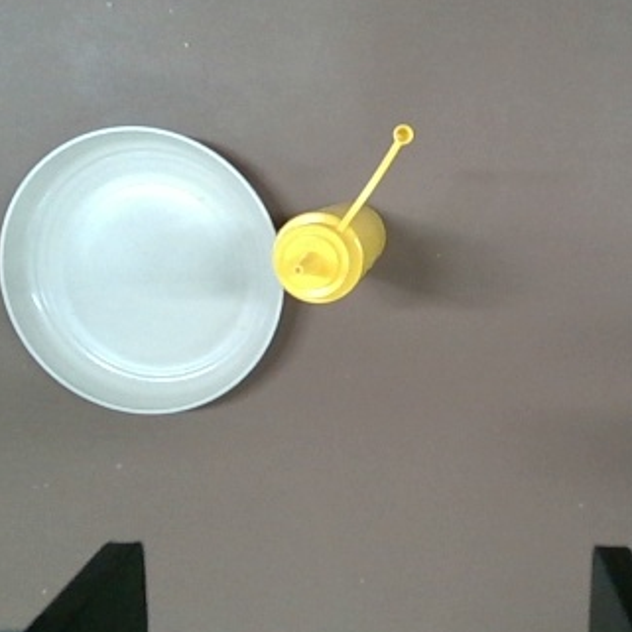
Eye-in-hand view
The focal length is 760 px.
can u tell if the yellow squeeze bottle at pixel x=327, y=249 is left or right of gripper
That's left.
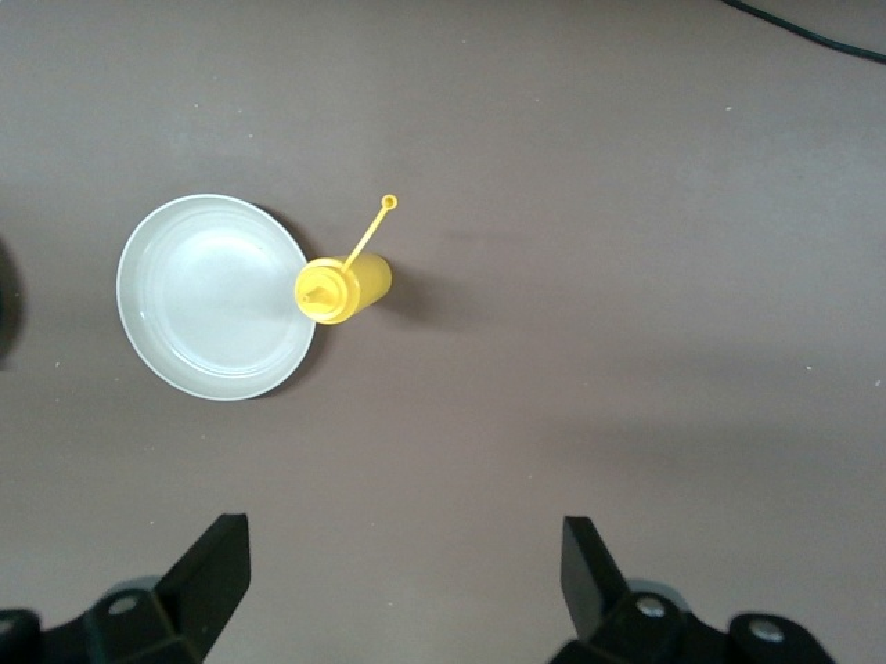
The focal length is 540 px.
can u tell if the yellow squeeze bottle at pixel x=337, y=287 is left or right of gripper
That's left.
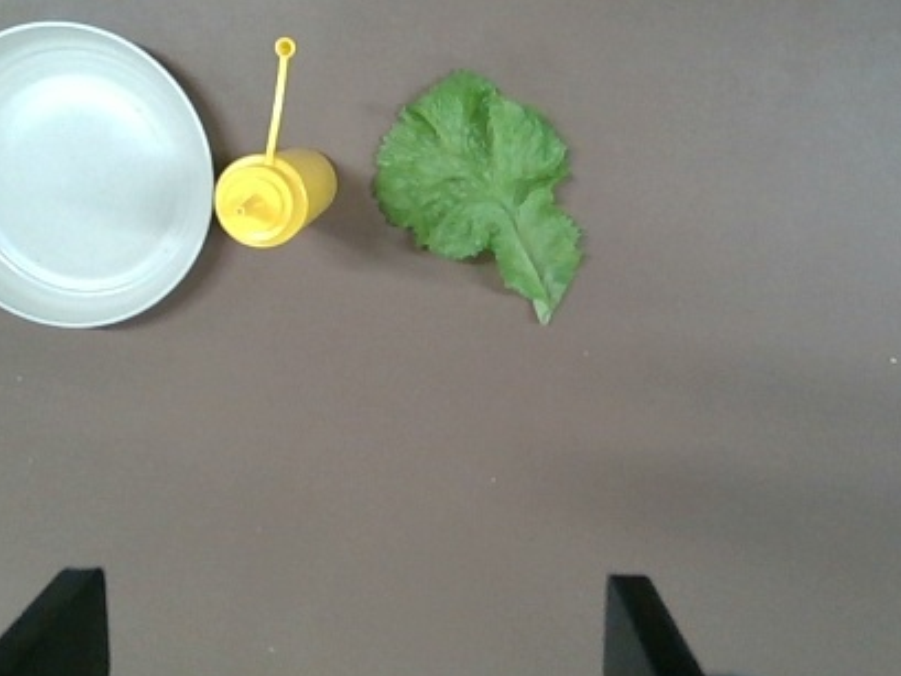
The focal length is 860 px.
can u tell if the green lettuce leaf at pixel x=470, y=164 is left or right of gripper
That's right.
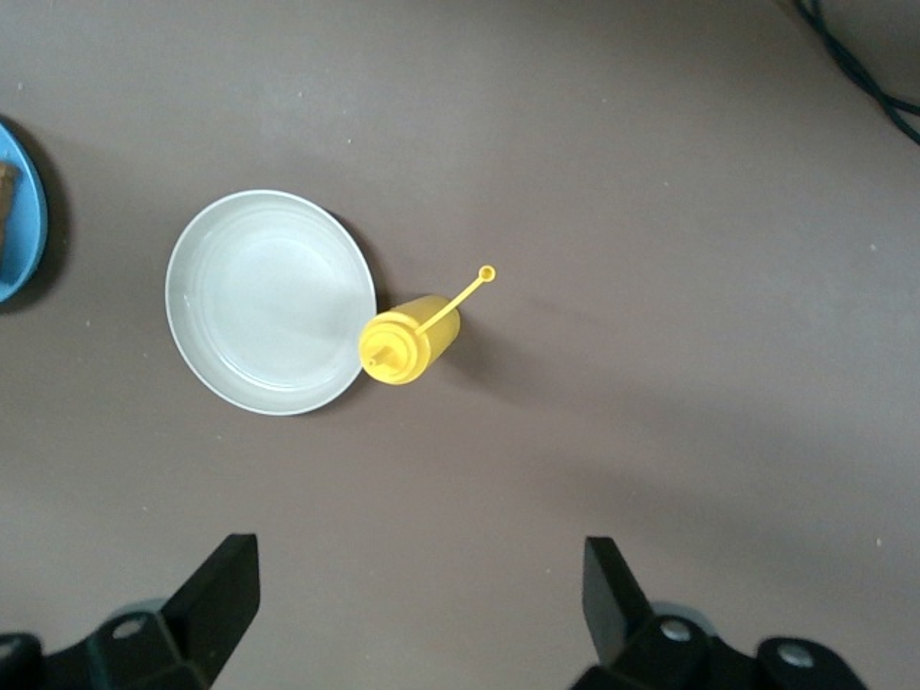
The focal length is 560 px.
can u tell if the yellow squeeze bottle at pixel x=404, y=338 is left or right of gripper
That's left.
